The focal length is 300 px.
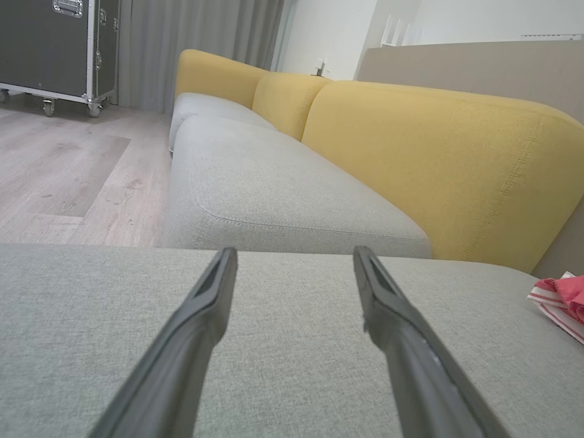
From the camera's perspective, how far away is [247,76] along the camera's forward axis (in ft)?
8.090

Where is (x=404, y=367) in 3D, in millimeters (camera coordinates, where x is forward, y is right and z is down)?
(65, 25, 34)

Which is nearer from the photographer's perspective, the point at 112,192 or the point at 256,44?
the point at 112,192

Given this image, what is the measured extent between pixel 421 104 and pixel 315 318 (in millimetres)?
826

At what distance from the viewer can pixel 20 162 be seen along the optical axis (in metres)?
1.229

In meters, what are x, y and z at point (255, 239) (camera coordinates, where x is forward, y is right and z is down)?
(0.494, -0.061, 0.034)

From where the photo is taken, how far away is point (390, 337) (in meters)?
0.074

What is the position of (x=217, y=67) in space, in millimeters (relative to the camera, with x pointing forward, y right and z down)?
(2394, -593, -1208)

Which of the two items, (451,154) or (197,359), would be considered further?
(451,154)

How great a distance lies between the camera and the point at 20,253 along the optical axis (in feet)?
0.782

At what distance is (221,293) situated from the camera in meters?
0.085

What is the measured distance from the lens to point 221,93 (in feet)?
8.108

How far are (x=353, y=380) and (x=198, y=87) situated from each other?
2.642 m

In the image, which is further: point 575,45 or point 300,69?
point 300,69

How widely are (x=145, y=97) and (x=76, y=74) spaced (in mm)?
1191

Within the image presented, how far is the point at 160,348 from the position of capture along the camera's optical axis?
6.6 cm

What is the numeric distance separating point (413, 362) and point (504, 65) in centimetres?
121.8

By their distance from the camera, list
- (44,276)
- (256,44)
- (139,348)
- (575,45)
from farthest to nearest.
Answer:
(256,44), (575,45), (44,276), (139,348)

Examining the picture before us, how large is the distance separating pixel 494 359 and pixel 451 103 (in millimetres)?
728

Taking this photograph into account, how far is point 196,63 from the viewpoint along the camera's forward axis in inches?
92.85

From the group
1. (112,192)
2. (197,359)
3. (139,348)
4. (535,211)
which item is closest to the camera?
(197,359)

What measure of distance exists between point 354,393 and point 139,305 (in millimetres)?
156

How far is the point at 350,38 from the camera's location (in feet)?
5.965
